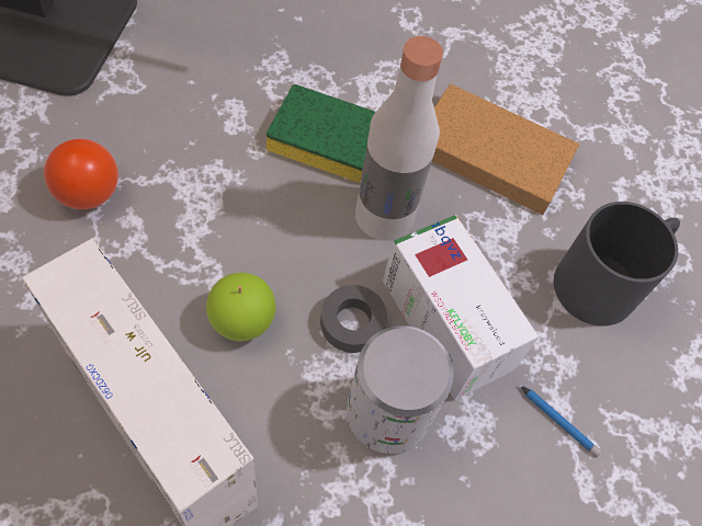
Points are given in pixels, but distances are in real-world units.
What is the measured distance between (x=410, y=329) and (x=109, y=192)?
32.5 centimetres

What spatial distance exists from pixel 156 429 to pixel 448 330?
255mm

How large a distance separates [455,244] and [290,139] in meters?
0.214

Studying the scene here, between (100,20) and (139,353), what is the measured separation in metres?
0.489

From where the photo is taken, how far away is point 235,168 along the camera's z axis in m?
0.800

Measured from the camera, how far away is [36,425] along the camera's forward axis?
0.655m

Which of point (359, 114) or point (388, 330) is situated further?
point (359, 114)

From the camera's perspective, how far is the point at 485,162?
801 mm

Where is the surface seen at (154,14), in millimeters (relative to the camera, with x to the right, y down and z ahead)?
(-226, -285, 893)

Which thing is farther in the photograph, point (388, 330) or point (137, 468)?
point (137, 468)

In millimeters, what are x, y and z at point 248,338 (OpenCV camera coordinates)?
(-90, 66, 682)

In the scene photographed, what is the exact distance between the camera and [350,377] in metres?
0.701

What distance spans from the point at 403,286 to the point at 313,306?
0.292 feet

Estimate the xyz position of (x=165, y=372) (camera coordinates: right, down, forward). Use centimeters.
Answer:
(-12.7, 7.4, 53.2)

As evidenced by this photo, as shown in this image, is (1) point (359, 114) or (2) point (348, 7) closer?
(1) point (359, 114)

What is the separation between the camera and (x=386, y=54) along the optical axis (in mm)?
895

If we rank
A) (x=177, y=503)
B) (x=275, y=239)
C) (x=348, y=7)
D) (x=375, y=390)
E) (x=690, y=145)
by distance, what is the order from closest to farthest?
1. (x=177, y=503)
2. (x=375, y=390)
3. (x=275, y=239)
4. (x=690, y=145)
5. (x=348, y=7)

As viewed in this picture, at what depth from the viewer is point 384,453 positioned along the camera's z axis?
0.665 meters

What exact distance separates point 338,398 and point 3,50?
0.521 m

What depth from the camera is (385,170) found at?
0.676m

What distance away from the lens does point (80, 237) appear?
74.6 centimetres

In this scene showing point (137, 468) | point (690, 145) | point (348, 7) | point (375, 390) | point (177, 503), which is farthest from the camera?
point (348, 7)

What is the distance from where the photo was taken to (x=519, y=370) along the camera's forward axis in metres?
0.719
